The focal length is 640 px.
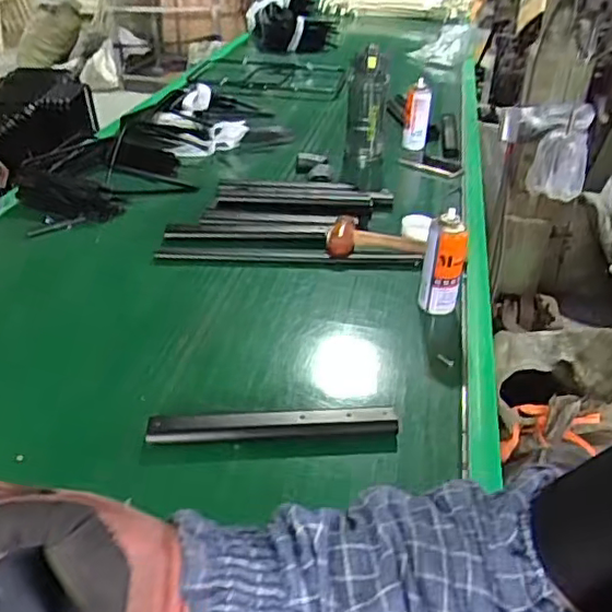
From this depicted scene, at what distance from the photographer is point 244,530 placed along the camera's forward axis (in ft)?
1.194

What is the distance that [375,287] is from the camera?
118.7 cm

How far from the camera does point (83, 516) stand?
0.309m

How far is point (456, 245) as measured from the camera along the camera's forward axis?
105.2 centimetres

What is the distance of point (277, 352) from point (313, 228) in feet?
1.310

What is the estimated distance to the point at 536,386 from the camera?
1.038m

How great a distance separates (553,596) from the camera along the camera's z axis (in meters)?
0.355

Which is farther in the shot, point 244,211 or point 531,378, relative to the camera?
point 244,211

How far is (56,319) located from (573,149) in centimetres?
126.0

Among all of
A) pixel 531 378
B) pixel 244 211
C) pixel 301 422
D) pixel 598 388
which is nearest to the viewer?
pixel 301 422

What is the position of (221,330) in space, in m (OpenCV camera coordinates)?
(-0.140, 0.041, 1.058)

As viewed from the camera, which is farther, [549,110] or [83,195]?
[549,110]

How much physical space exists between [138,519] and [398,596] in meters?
0.145

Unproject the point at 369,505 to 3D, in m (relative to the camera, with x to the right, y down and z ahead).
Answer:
(0.040, 0.124, 0.399)

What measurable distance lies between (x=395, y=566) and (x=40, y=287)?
1.070 metres

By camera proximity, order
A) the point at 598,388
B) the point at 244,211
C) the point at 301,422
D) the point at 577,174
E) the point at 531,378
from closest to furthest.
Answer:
the point at 301,422, the point at 531,378, the point at 598,388, the point at 244,211, the point at 577,174

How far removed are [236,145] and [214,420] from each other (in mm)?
1048

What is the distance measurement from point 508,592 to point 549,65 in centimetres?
172.0

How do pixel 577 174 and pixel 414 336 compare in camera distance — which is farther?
pixel 577 174

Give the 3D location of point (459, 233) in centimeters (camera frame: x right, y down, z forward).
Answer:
(25.1, -11.9, 105.1)

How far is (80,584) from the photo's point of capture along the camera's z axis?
308 millimetres

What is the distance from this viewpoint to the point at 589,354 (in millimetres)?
1180

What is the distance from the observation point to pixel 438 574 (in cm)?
36.4
